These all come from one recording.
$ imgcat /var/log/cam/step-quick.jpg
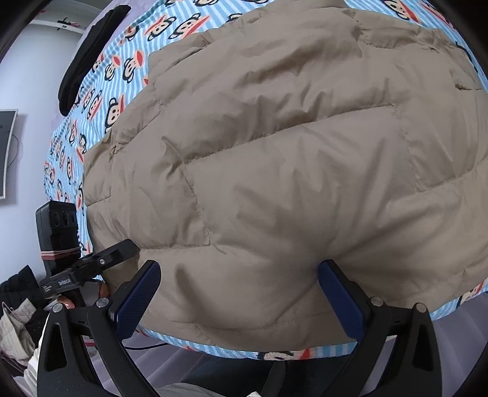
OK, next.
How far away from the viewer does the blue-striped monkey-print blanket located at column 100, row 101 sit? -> Approximately 29.0 cm
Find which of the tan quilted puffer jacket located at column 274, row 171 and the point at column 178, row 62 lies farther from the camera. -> The point at column 178, row 62
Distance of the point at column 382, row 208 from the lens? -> Approximately 7.6 cm
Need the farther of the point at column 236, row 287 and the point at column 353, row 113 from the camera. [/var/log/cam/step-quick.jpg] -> The point at column 236, row 287
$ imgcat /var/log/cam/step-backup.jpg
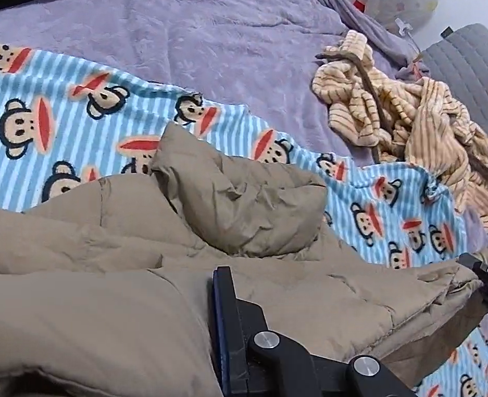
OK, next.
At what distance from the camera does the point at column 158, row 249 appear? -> Approximately 28.7 cm
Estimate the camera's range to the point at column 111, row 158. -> Approximately 34.3 cm
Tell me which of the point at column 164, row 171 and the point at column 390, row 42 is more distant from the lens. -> The point at column 390, row 42
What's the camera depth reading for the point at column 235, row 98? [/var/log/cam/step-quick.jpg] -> Approximately 9.5 cm
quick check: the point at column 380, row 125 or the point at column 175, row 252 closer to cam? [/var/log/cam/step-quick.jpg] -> The point at column 380, row 125
